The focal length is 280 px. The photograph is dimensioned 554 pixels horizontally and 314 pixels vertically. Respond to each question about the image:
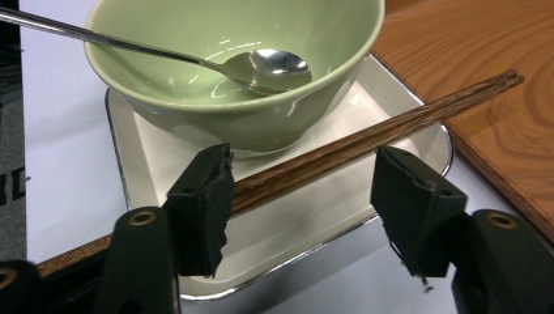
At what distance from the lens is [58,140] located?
16.9 centimetres

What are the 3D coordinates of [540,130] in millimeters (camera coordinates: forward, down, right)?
(150, -14, 140)

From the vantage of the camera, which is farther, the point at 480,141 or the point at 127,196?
the point at 480,141

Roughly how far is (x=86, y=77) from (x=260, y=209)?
160 millimetres

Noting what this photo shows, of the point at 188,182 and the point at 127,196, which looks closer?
the point at 188,182

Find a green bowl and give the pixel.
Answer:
(216,59)

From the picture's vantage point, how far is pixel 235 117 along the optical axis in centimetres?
9.1

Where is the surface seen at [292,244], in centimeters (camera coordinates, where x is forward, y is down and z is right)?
(12.9, 3.9, 0.7)

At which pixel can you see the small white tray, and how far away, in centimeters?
(132, 149), 14.9 centimeters

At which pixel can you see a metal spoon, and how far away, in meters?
(267, 67), 0.152 meters

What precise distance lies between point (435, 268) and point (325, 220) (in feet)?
0.208

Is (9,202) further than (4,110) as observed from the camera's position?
No

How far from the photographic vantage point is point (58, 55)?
0.691 feet

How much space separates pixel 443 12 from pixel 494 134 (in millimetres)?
109

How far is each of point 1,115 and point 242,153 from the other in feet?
4.291

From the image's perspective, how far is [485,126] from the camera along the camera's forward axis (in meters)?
0.153

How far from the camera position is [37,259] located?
133 millimetres

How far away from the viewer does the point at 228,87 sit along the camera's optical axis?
0.168 meters

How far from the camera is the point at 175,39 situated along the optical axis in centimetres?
15.7

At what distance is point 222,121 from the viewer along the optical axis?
93mm
